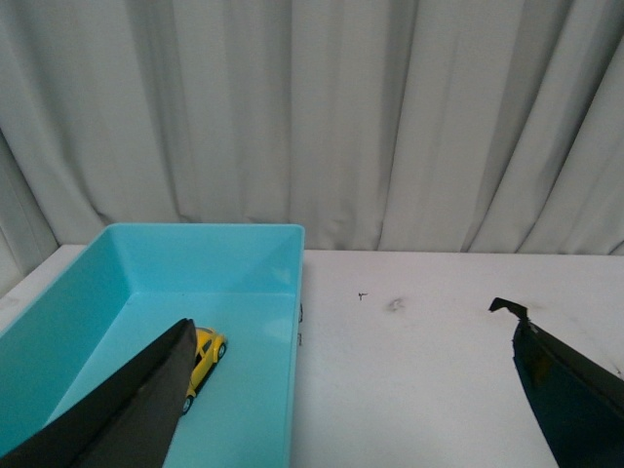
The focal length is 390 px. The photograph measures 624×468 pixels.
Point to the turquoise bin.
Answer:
(253, 238)

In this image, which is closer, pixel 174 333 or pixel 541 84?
pixel 174 333

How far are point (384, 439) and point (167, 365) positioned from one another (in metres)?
0.322

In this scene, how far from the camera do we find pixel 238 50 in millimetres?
439

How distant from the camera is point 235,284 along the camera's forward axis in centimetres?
50.7

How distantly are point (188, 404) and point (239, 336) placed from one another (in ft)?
0.334

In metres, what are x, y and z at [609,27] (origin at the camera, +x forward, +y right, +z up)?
(0.424, 0.327, 0.232)

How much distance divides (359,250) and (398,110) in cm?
22.3

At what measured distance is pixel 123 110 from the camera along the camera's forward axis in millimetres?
479

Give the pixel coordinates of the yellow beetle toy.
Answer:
[203,353]

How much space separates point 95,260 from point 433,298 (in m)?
0.418

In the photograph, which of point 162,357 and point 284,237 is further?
point 284,237

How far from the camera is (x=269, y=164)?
0.521 m

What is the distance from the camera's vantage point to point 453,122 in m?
0.473

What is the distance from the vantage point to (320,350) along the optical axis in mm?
435

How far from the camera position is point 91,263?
0.433 meters

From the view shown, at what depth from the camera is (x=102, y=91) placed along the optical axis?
46.9 cm

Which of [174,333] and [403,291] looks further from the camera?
[403,291]

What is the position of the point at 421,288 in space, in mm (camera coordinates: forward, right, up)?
(532, 151, -66)
